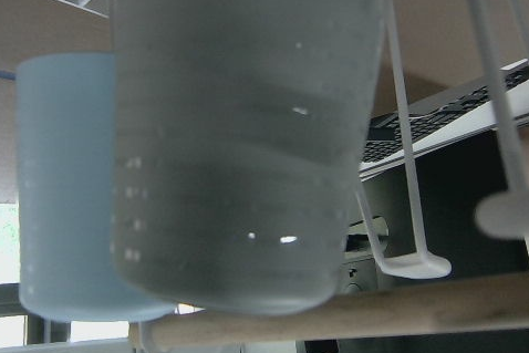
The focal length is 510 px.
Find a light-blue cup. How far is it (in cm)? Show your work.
Location: (69, 282)
Opposite edges: (92, 53), (97, 320)
Apparent size = sqrt((97 - 92)^2 + (320 - 53)^2) = 267 px
Real size ≈ 8.1 cm
Depth = focal length * real size / apparent size = 510 * 8.1 / 267 = 15.5 cm
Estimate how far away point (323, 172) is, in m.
0.11
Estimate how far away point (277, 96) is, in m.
0.11
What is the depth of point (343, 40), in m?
0.11
